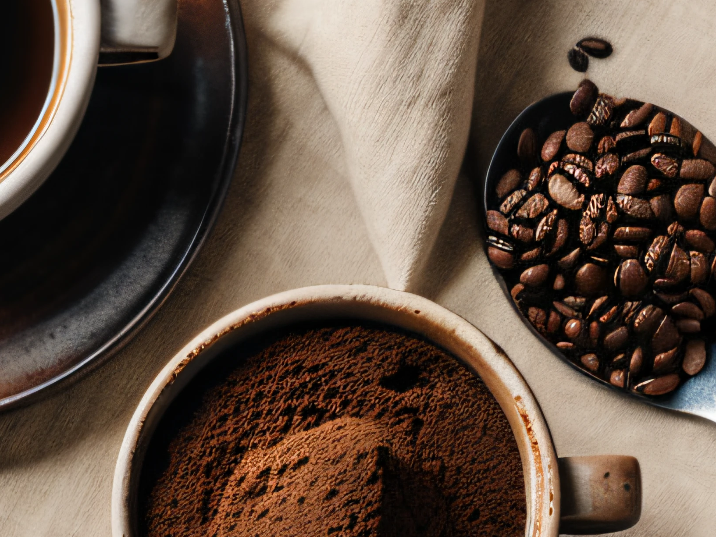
Estimate the camera's range to the cup handle located at (599, 494). Round it. Answer in a sentence.

The cup handle located at (599, 494) sits about 31 cm away.

